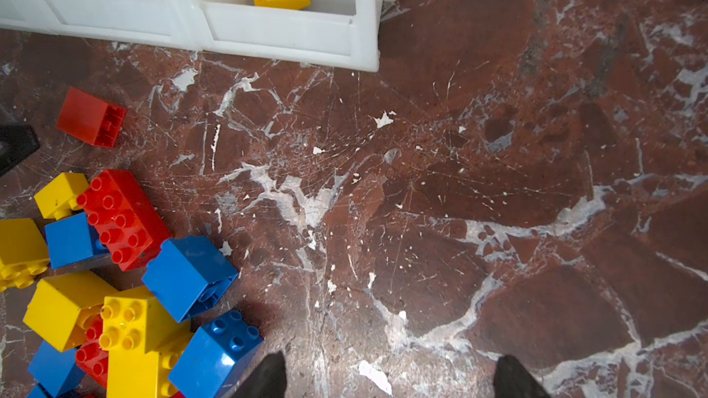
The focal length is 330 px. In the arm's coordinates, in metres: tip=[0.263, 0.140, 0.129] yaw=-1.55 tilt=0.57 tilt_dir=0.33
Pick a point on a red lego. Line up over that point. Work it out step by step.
Red lego: at (90, 119)
Spot straight below the gripper: (418, 277)
Error right in the picture ≈ -0.241 m
Error up in the picture ≈ 0.106 m
Picture right, in the arm's axes = (cos(yaw), sin(yaw)) = (cos(-1.55), sin(-1.55)) = (0.021, -1.000)
Picture up, in the arm's axes = (-sin(yaw), cos(yaw)) = (1.000, 0.021)
Move = error right * picture right + error up * picture up = -0.241 * (0.021, -1.000) + 0.106 * (1.000, 0.021) = (0.101, 0.243) m
Goal = tip + move = (0.263, 0.140) + (0.101, 0.243) = (0.364, 0.383) m
Length of the move = sqrt(0.101^2 + 0.243^2) = 0.263 m
Lined up before the move (within 0.02 m)? 0.263 >= 0.02, so no
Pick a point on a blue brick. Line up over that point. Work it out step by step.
Blue brick: at (220, 350)
Spot straight below the gripper: (418, 277)
Error right in the picture ≈ -0.119 m
Error up in the picture ≈ -0.039 m
Picture right, in the arm's axes = (cos(yaw), sin(yaw)) = (cos(-1.55), sin(-1.55)) = (0.021, -1.000)
Picture up, in the arm's axes = (-sin(yaw), cos(yaw)) = (1.000, 0.021)
Move = error right * picture right + error up * picture up = -0.119 * (0.021, -1.000) + (-0.039) * (1.000, 0.021) = (-0.041, 0.118) m
Goal = tip + move = (0.263, 0.140) + (-0.041, 0.118) = (0.222, 0.258) m
Length of the move = sqrt((-0.041)^2 + 0.118^2) = 0.125 m
Lined up before the move (within 0.02 m)? 0.125 >= 0.02, so no
